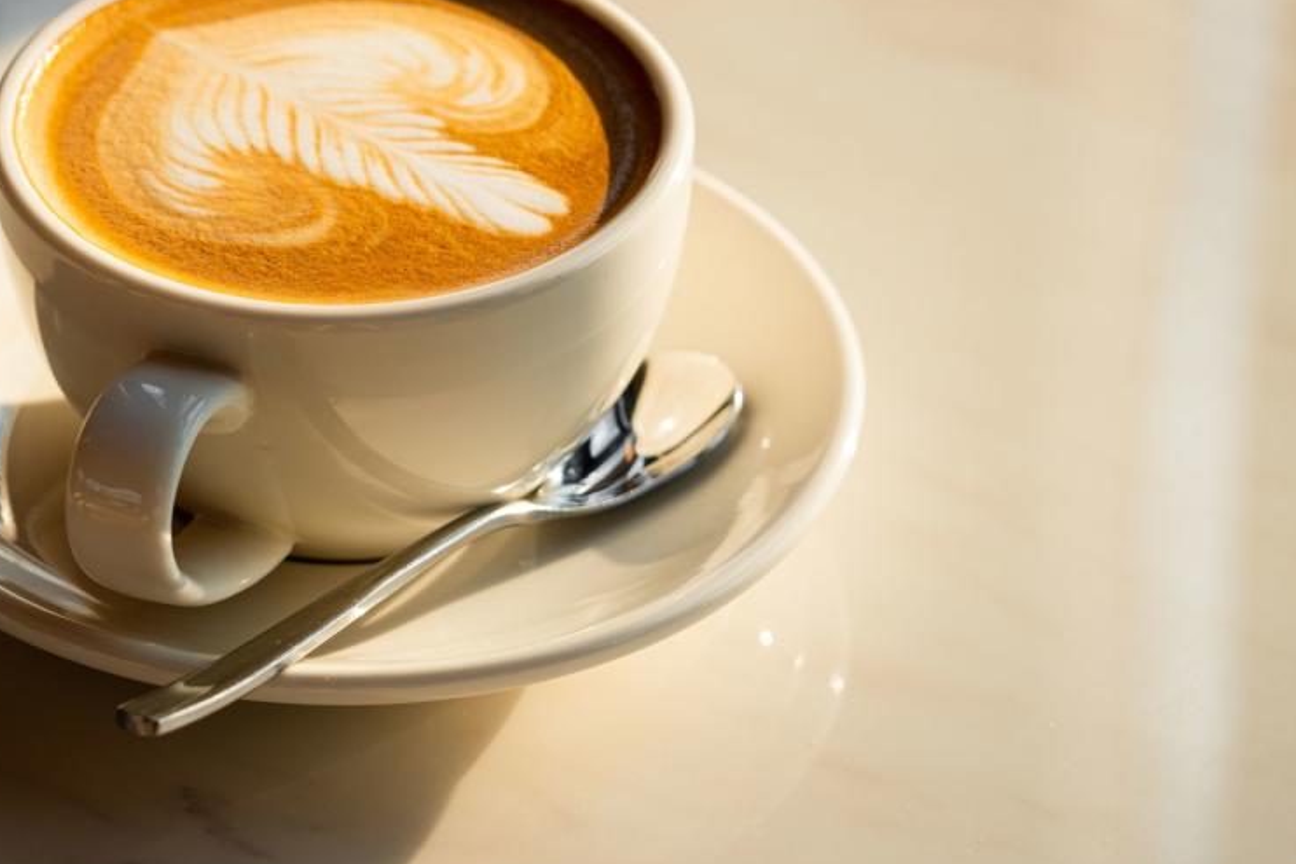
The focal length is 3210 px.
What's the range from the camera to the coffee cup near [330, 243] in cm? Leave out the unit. 46.3
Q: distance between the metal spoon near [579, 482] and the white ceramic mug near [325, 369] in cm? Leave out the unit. 5.7
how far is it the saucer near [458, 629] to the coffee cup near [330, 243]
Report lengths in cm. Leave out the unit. 5.8
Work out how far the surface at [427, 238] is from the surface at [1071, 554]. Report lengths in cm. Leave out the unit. 11.2
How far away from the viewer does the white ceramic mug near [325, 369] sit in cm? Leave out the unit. 44.2
